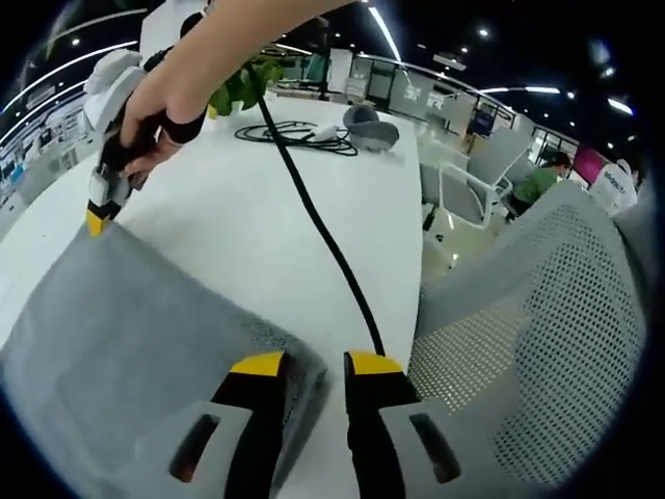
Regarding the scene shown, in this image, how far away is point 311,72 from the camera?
4.172 feet

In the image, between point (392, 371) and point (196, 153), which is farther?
point (196, 153)

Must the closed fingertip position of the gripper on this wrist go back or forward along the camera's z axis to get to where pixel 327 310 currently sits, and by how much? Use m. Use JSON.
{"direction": "forward", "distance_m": 0.039}

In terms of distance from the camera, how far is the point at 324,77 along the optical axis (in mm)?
1343

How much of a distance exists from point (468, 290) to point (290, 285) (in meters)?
0.15

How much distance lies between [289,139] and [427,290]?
402 millimetres

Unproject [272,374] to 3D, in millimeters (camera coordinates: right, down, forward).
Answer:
(-23, 53, 84)

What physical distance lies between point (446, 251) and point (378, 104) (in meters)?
5.38

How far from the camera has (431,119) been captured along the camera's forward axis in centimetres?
452.2

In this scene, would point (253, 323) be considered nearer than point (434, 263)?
Yes

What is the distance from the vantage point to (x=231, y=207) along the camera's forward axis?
9.55 inches

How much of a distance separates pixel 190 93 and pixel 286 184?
204 mm

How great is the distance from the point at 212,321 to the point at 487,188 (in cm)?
109.1

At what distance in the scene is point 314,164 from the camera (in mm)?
363

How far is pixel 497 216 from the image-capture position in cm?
197.3

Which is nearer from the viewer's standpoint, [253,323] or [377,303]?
[253,323]

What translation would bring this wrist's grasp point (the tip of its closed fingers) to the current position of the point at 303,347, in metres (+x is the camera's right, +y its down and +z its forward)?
(-0.011, 0.013, 0.015)

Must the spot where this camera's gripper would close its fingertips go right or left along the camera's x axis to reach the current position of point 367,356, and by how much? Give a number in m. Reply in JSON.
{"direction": "right", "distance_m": 0.024}

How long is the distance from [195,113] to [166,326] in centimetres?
16.2

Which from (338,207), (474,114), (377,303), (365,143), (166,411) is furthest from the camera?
(474,114)

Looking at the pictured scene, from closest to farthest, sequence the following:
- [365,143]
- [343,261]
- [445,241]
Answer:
[343,261]
[365,143]
[445,241]

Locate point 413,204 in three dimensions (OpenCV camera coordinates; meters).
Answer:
(0.134, -0.074, 0.311)

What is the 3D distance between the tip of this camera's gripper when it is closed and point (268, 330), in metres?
0.04

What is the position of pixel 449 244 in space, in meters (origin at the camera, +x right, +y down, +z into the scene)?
(0.973, -0.065, 1.524)

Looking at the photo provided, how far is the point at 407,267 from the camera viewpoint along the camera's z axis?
210mm

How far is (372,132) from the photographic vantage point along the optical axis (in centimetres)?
42.7

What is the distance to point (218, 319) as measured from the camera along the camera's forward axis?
0.14 meters
